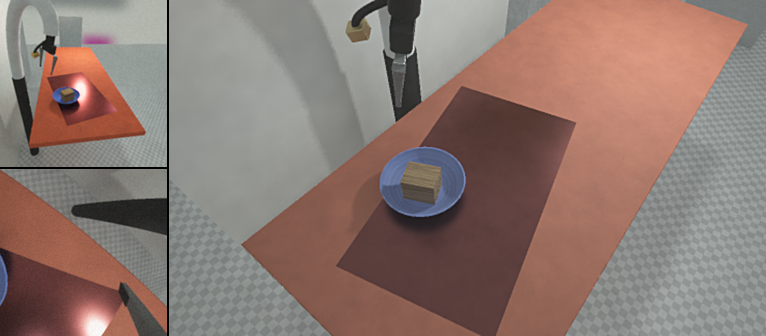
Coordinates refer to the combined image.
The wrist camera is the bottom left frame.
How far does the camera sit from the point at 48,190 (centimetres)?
106.5 centimetres
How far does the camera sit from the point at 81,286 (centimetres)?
30.0 centimetres
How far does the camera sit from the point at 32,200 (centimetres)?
23.7 centimetres
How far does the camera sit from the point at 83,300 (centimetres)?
30.9 centimetres
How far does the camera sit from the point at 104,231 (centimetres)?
126.5 centimetres
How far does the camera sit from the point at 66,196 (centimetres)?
111.3 centimetres
